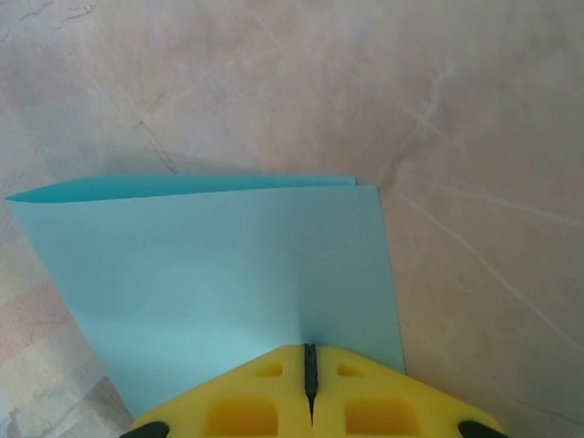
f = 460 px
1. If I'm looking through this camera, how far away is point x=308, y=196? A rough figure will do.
Looks like 0.07 m.
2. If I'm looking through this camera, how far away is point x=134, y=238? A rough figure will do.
Looks like 0.11 m.
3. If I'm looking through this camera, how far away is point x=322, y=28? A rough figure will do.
Looks like 0.06 m.
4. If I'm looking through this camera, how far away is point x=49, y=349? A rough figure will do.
Looks like 0.20 m.
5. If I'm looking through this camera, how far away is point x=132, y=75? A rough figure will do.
Looks like 0.09 m.
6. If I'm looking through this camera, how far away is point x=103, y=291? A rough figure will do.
Looks like 0.13 m.
